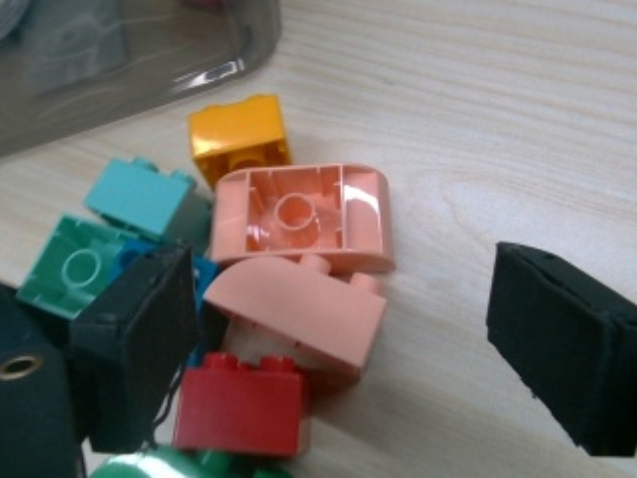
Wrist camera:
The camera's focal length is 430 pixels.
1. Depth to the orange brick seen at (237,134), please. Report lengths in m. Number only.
0.142
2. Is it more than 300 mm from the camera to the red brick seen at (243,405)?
No.
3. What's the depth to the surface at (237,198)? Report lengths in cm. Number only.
14.4
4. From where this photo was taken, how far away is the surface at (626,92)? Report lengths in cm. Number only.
17.2
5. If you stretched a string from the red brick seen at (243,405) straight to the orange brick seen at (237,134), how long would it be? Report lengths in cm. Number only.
8.4
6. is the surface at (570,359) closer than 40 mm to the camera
No.
